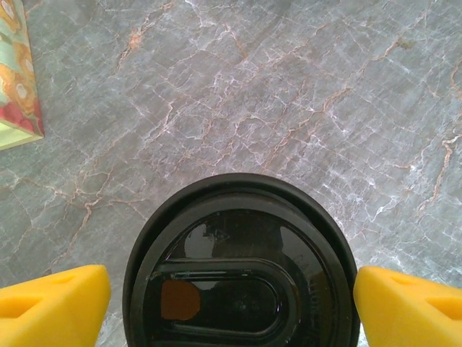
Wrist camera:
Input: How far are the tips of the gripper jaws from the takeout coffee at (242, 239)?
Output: 0.5 inches
